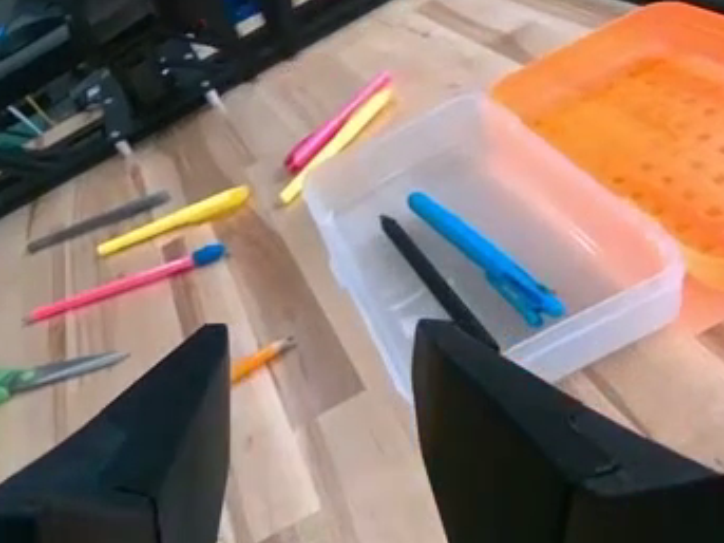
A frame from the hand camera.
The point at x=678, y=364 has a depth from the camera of 12 in.
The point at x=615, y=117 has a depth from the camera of 17 in.
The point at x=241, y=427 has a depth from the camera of 14 in.
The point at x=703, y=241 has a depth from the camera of 14 in.
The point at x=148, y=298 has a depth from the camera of 19 in.
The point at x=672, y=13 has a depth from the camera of 18 in.
